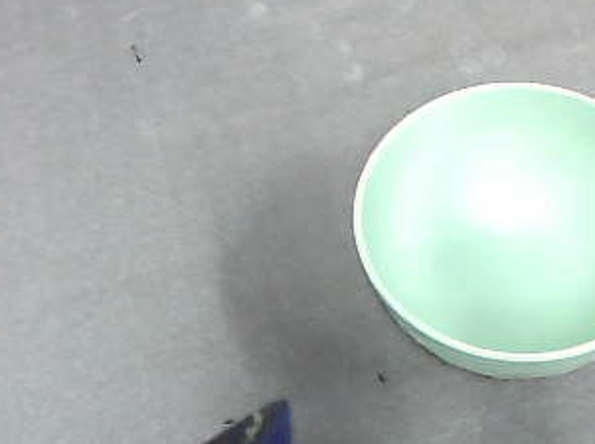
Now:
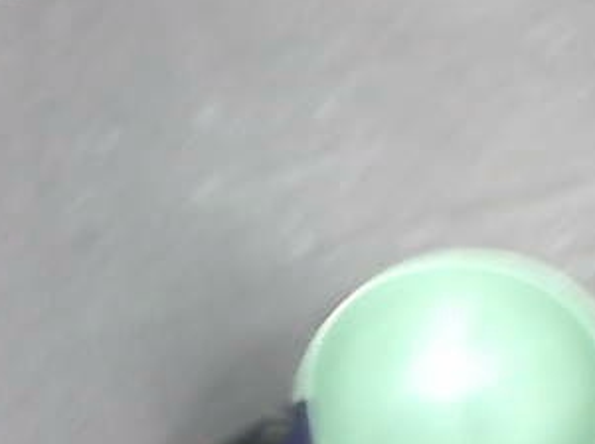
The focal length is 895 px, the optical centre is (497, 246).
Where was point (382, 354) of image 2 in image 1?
[442, 176]
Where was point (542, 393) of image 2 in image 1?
out of view
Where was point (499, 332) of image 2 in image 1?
[561, 161]
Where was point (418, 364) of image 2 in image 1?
[477, 190]
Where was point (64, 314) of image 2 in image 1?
[118, 127]
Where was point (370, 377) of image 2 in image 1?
[429, 200]
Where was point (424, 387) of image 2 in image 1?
[482, 214]
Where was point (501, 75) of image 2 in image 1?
out of view
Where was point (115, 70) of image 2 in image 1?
out of view
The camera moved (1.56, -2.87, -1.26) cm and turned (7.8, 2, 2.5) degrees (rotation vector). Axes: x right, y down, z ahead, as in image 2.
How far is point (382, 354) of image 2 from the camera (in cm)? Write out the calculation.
Same point in image 1: (442, 176)
Lens distortion: small
Without the rotation = (442, 176) rotated by (-7.8, -2, -2.5) degrees = (410, 301)
Parallax in y = 301 - 354 = -53 px
Pixels from centre = 301 - 246 = 55 px
Depth = (focal length · move down - pixels from centre · move ahead) / parallax = (895 · (-2.87) - 55 · (-1.26)) / (-53) = (-2568.65 - (-69.3)) / (-53) = -2499.35 / (-53) = 47.2 cm
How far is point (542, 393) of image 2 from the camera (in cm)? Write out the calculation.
Same point in image 1: out of view, so can't triangulate
Depth ≈ 47.4 cm
